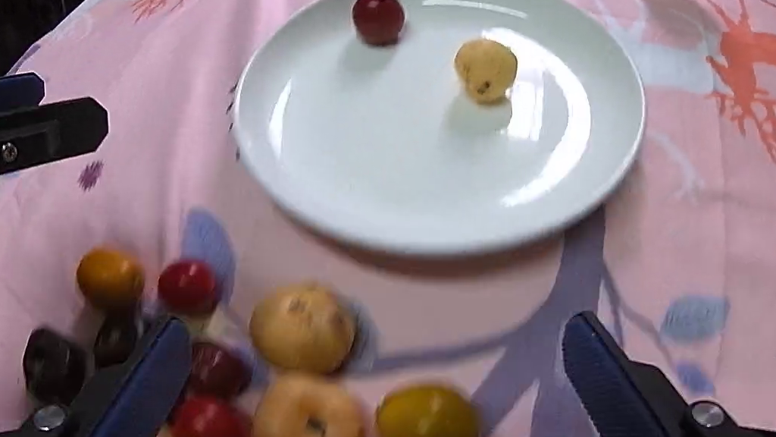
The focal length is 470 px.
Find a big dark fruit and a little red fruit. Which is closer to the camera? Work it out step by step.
Big dark fruit: pixel (54, 364), depth ≈ 19.6 cm
Little red fruit: pixel (379, 19), depth ≈ 32.0 cm
Depths: 19.6 < 32.0
Closer to the camera: big dark fruit
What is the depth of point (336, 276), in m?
0.236
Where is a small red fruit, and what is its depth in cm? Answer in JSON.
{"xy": [189, 289], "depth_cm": 21.7}
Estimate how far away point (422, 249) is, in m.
0.202
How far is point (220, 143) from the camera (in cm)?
30.6
